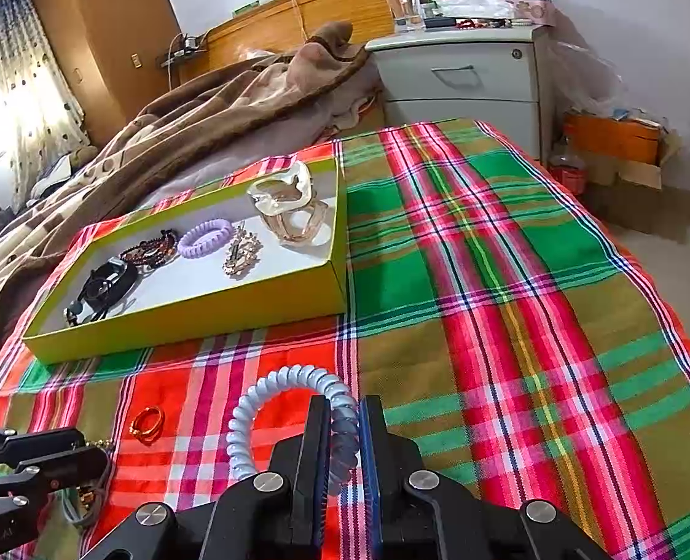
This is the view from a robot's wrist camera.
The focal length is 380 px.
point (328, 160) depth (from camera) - 30 cm
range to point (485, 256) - 21 cm
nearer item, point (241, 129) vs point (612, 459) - Point (612, 459)
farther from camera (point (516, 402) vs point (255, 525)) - Point (516, 402)
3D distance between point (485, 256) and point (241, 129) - 59 cm
